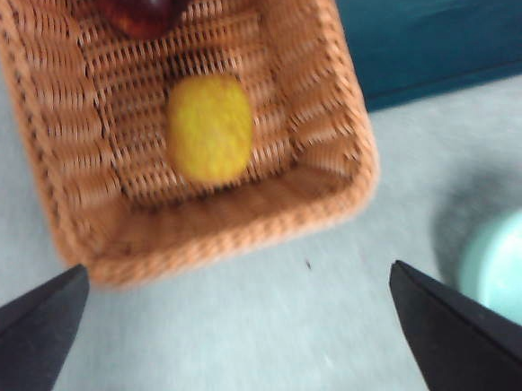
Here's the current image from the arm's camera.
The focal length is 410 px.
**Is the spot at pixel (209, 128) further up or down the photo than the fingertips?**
Up

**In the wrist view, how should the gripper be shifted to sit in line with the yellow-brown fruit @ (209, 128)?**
Left by 2.0 centimetres, then up by 1.2 centimetres

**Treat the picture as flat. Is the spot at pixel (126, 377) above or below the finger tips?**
Below

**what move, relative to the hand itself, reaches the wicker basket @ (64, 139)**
Left by 10.6 centimetres, then up by 0.6 centimetres, then forward by 13.0 centimetres

